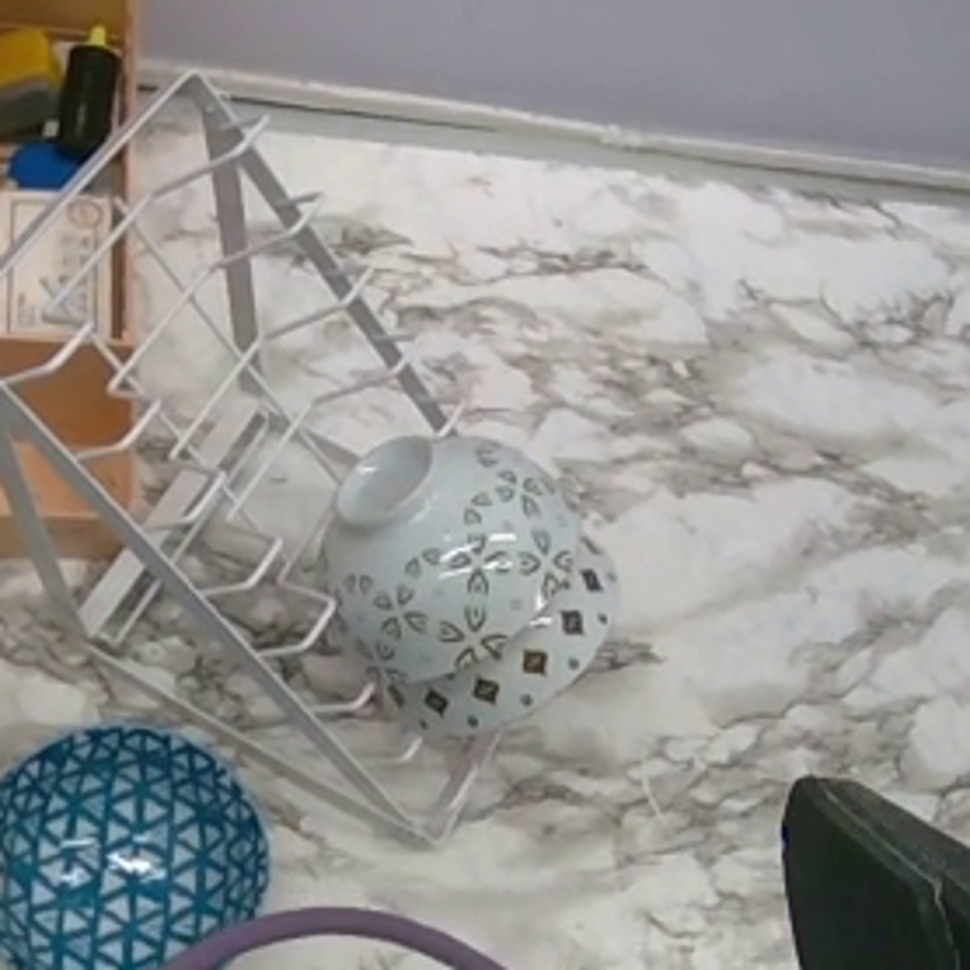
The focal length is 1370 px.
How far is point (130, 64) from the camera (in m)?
0.633
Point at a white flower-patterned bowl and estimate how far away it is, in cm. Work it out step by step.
Pixel: (451, 539)
Opposite edges: (353, 639), (526, 457)
Size in the image = √((526 − 353)² + (639 − 457)²) = 251 px
Physical size ≈ 9.9 cm
Distance = focal length × physical size ÷ size in the image = 1370 × 9.9 ÷ 251 = 54.0 cm
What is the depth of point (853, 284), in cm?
84.9
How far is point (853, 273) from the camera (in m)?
0.854
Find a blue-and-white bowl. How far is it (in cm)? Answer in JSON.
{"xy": [127, 828], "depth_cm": 57.1}
